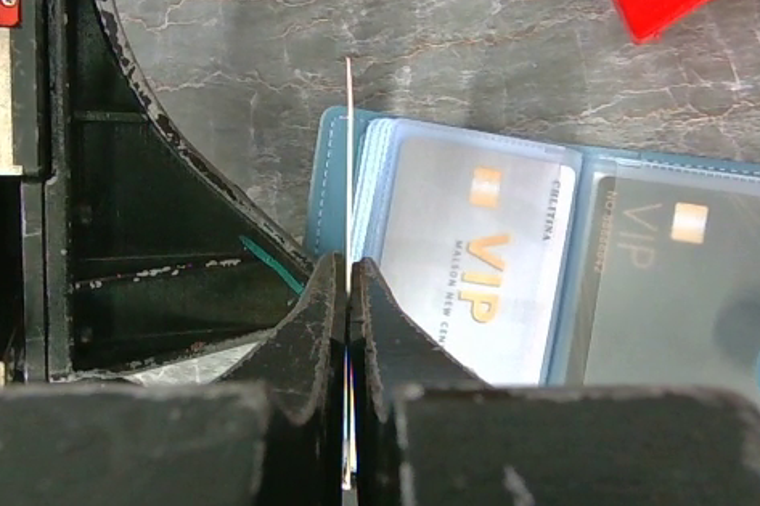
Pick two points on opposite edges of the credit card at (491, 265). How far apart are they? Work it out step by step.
Physical span ≈ 5.4 cm
Edges: (381, 246), (558, 277)
Apparent span = √((558 - 381)² + (277 - 246)²) = 180 px
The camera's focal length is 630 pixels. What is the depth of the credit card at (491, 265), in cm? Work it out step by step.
Distance = focal length × physical span / apparent span = 630 × 5.4 / 180 = 18.9 cm
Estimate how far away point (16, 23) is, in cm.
11.8
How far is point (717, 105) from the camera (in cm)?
18.8
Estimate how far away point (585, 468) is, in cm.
3.1
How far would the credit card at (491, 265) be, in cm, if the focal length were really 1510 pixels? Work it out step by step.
Distance = focal length × physical span / apparent span = 1510 × 5.4 / 180 = 45.3 cm
